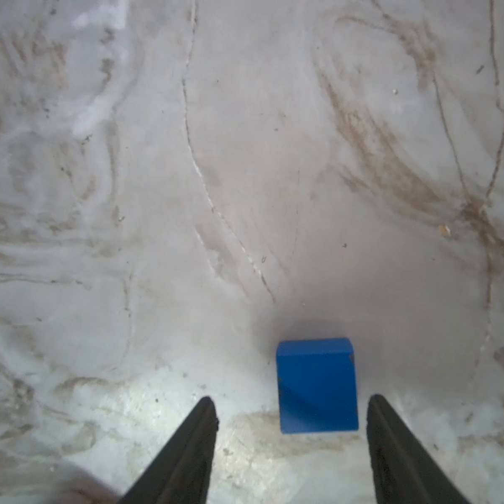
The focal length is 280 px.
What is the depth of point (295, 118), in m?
0.123
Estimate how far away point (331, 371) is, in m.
0.107
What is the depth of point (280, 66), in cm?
12.3
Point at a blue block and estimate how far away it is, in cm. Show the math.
Location: (316, 363)
Opposite edges: (278, 388), (356, 383)
Span in pixels = √((356 - 278)² + (388 - 383)²) = 78 px
Actual span ≈ 3.0 cm
Depth = focal length · actual span / span in pixels = 280 · 3.0 / 78 = 10.8 cm
